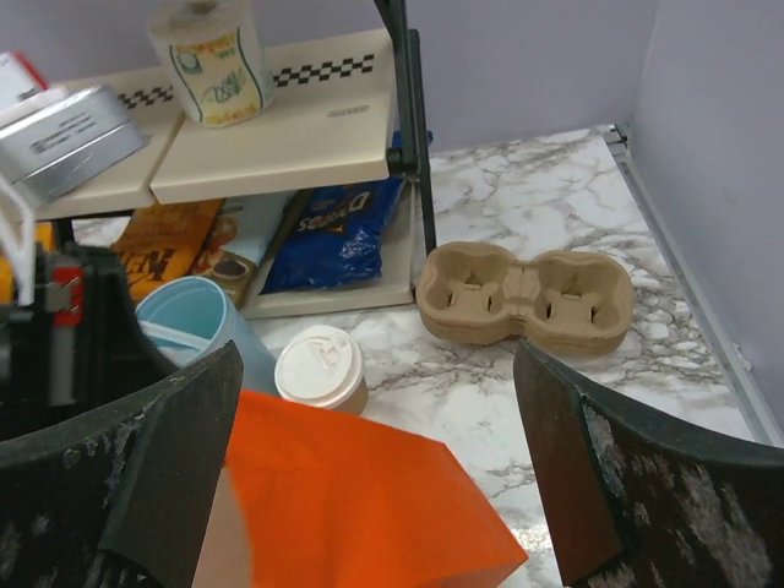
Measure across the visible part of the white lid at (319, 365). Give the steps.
Actual size ≈ 8.6 cm
Endpoints: (280, 356), (362, 375)
Size in pixels = √((362 − 280)² + (375 − 356)²) = 84 px
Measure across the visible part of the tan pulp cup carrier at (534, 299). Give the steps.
Actual size ≈ 21.3 cm
Endpoints: (418, 289), (631, 308)
Size in pixels = √((631 − 418)² + (308 − 289)²) = 214 px
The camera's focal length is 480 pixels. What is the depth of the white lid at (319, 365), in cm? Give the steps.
Depth = focal length × actual size / size in pixels = 480 × 8.6 / 84 = 49.1 cm
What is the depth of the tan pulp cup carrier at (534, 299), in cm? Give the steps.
Depth = focal length × actual size / size in pixels = 480 × 21.3 / 214 = 47.8 cm
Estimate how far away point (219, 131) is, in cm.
49.7
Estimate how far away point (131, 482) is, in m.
0.089
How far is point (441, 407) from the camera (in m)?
0.524
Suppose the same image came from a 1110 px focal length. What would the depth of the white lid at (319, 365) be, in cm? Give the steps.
Depth = focal length × actual size / size in pixels = 1110 × 8.6 / 84 = 113.6 cm
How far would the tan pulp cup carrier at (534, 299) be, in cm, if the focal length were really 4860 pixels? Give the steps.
Depth = focal length × actual size / size in pixels = 4860 × 21.3 / 214 = 483.7 cm
